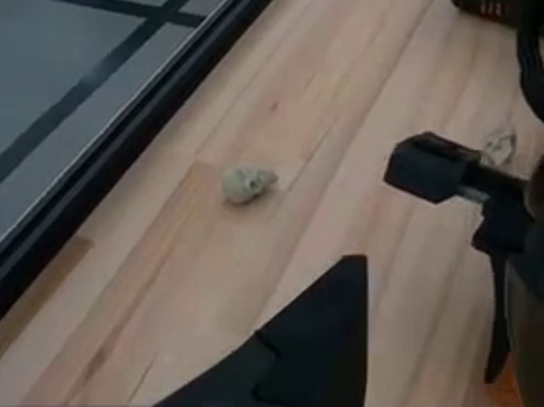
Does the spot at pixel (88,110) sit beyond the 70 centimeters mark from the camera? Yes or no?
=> Yes.
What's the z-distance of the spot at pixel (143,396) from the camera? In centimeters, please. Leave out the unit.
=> 32.8
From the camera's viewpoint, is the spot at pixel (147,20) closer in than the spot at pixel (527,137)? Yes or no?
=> No.
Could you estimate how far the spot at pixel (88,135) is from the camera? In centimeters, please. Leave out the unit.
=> 177.0
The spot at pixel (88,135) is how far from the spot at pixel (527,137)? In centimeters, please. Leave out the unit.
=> 152.1
